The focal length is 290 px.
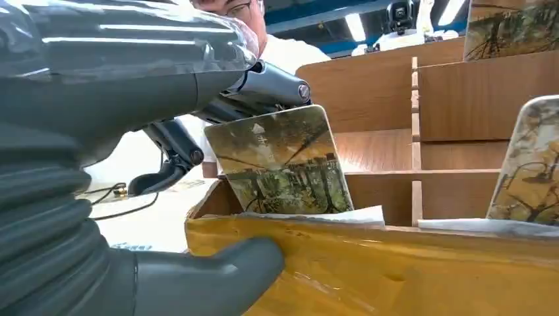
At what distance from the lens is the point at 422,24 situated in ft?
6.142

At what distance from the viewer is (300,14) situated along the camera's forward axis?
4.131 meters

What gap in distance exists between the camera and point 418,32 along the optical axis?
1846 mm
